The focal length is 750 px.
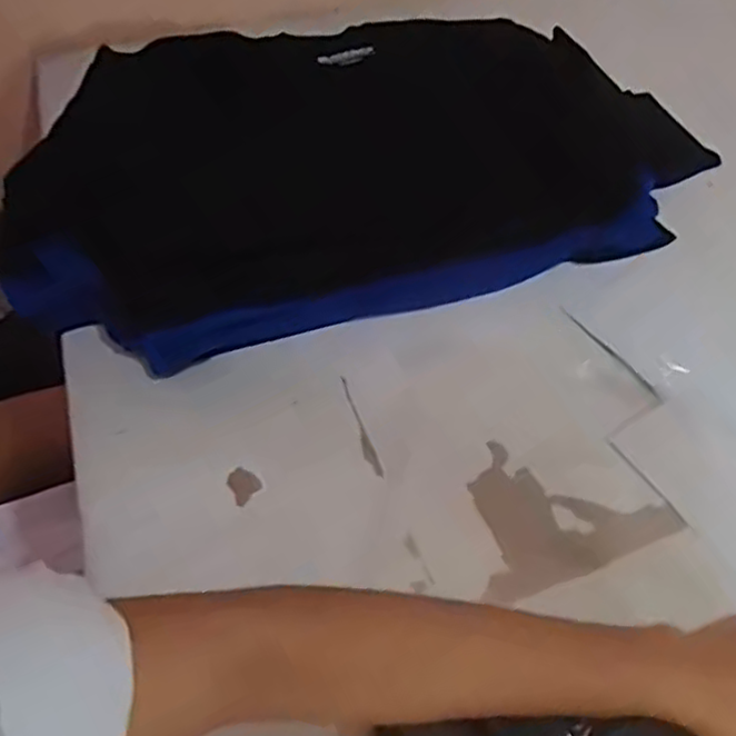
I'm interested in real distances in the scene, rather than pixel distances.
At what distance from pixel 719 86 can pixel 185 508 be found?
0.865m

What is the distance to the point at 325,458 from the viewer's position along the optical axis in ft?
2.031

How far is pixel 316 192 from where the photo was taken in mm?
763

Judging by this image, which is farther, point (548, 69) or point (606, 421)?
point (548, 69)

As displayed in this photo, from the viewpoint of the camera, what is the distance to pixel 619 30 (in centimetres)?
97.4

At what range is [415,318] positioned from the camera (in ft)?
2.367

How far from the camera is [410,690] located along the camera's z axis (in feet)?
1.095

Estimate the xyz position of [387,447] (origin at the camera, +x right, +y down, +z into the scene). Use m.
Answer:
(0.018, 0.065, 0.622)

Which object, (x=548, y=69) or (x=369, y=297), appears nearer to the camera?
(x=369, y=297)

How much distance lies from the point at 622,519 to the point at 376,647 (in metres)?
0.302

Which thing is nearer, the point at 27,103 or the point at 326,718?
the point at 326,718

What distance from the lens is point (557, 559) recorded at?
55.3 centimetres

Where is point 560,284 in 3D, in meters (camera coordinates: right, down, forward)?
(0.197, -0.085, 0.737)

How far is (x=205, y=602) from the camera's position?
33.1 centimetres

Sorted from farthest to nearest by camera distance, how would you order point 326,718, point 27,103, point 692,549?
point 27,103
point 692,549
point 326,718

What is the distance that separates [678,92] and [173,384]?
77.1 cm

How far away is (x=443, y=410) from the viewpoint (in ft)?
2.105

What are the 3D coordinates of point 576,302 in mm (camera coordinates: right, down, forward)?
(207, -64, 717)

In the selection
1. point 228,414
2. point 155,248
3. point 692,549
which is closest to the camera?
point 692,549

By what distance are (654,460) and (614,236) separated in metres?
0.276

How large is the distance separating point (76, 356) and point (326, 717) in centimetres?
49.1

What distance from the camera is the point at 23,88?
1.144 meters

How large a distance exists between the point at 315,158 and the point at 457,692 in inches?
21.24
